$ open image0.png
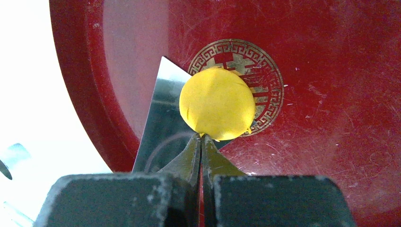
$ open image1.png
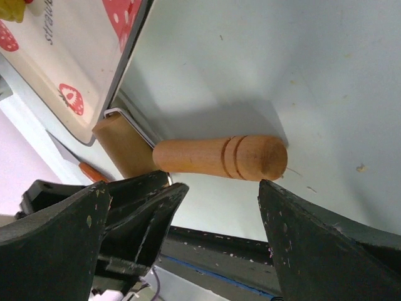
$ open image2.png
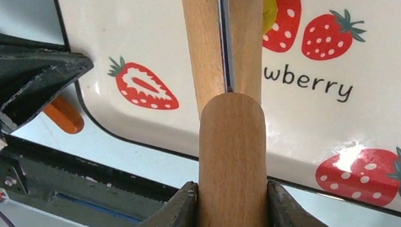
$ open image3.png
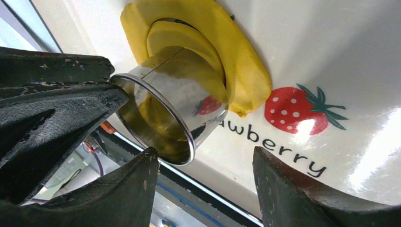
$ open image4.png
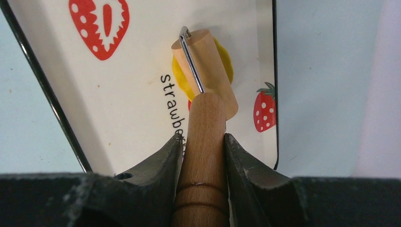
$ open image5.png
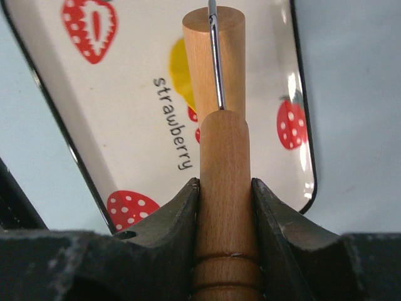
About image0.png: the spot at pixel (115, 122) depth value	21.1 centimeters.
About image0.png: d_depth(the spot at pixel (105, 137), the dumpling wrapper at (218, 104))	8.0 centimeters.
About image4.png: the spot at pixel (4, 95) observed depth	15.4 centimeters.
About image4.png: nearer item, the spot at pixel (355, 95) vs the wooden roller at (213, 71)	The wooden roller at (213, 71).
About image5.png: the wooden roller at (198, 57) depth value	17.1 centimeters.
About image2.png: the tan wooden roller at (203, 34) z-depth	17.9 centimeters.
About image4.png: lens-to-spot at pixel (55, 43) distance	15.9 centimeters.
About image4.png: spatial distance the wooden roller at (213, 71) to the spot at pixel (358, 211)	16.9 centimeters.
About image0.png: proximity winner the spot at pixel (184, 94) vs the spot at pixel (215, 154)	The spot at pixel (215, 154).
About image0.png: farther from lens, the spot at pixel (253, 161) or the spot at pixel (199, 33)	The spot at pixel (253, 161).
